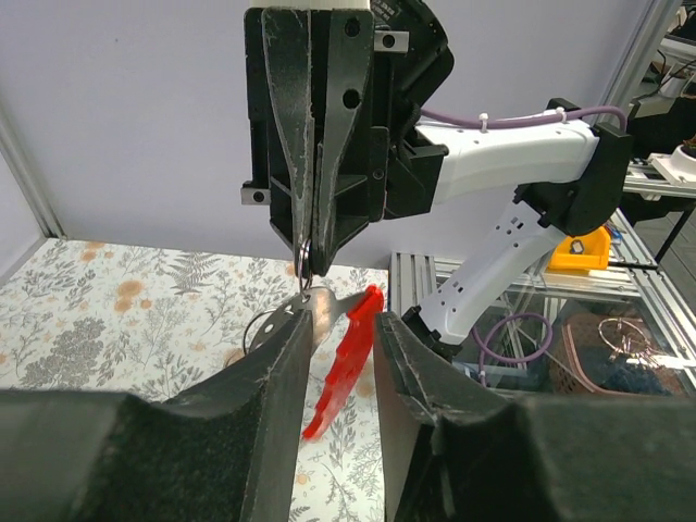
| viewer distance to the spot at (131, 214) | 87.2cm. |
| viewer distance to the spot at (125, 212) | 86.9cm. |
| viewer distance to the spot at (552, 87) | 64.1cm. |
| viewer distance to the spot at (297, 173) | 16.9cm. |
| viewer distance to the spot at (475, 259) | 52.4cm. |
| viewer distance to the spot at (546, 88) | 64.3cm. |
